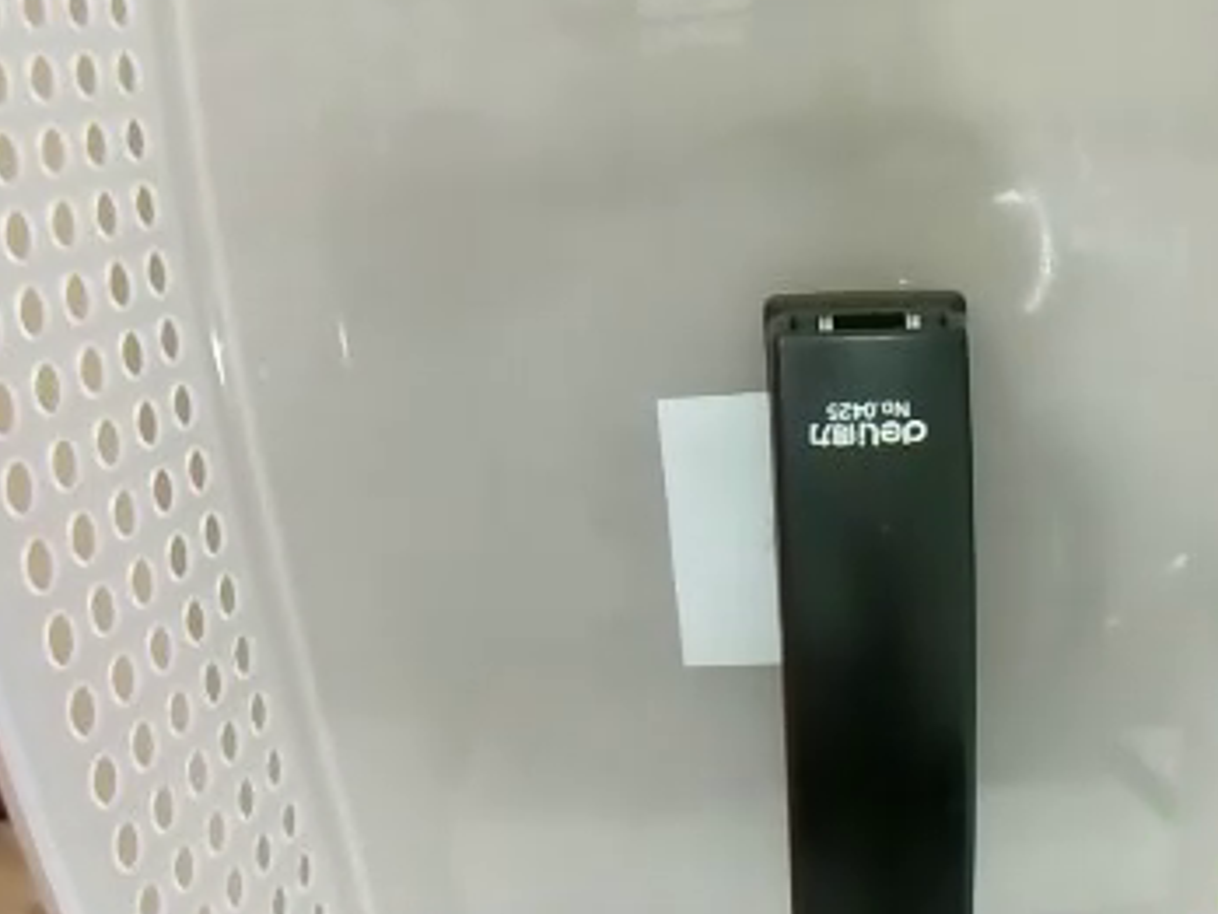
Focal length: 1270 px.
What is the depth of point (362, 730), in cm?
24.3
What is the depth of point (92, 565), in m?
0.183
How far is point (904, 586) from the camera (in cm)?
17.8
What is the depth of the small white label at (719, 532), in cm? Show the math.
Physical span ≈ 4.9 cm
Endpoints: (711, 398), (727, 667)
Span in pixels = √((727 − 711)² + (667 − 398)²) = 269 px
Depth = focal length × physical span ÷ span in pixels = 1270 × 4.9 ÷ 269 = 23.1 cm
